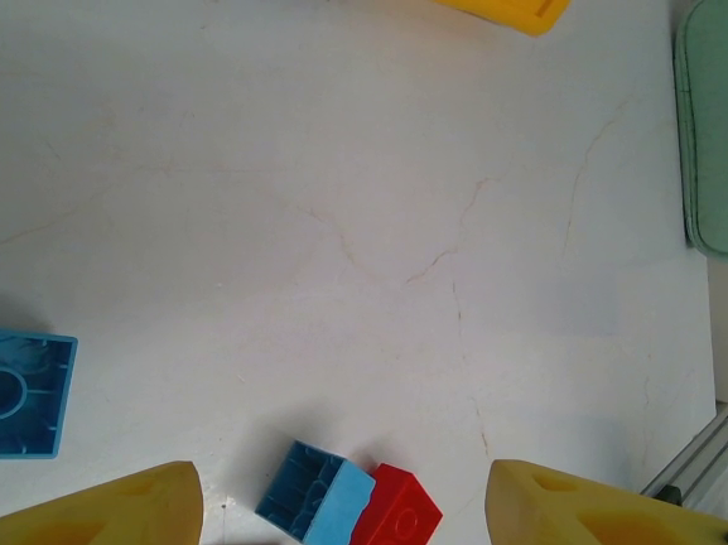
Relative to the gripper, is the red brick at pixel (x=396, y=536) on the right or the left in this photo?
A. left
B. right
B. right
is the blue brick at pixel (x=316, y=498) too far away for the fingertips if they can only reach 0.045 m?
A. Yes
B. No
A. Yes
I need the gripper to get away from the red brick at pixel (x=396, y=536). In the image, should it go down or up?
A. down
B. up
B. up
